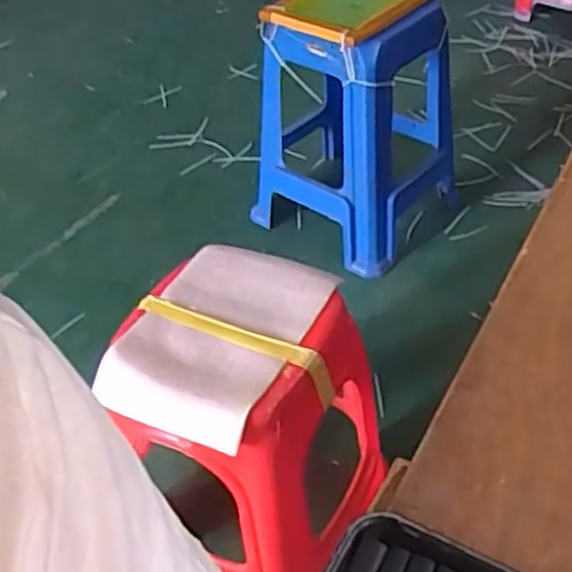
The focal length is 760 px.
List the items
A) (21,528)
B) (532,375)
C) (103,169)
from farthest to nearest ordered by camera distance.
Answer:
1. (103,169)
2. (532,375)
3. (21,528)

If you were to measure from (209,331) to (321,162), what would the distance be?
131.0 centimetres

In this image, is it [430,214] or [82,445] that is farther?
[430,214]

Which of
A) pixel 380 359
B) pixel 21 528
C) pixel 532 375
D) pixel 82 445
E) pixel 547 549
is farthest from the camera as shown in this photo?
pixel 380 359

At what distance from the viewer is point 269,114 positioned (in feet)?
6.288

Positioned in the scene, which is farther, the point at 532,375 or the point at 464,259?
the point at 464,259

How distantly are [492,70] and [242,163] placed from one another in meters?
1.105

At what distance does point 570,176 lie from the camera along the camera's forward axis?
2.632ft

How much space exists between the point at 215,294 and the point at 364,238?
782mm

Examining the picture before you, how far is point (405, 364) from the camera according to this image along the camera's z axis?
1.700 m

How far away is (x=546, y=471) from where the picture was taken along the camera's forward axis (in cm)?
53.4

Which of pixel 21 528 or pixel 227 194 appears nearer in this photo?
pixel 21 528

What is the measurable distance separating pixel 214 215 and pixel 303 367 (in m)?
1.217

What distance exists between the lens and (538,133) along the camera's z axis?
2.373m

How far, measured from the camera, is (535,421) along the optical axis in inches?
22.26

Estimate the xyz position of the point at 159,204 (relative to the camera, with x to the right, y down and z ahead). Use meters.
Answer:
(-0.375, -0.243, 2.249)

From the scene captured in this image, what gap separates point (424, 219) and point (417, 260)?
0.199m

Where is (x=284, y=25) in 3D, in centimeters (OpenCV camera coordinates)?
(-0.4, -57.6, 164.2)

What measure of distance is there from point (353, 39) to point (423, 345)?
0.692 metres

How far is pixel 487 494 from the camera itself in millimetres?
524

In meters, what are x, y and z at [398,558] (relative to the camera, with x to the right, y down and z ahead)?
(0.068, 0.165, 0.476)

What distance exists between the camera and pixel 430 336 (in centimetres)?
174.0

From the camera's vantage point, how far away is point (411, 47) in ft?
5.730
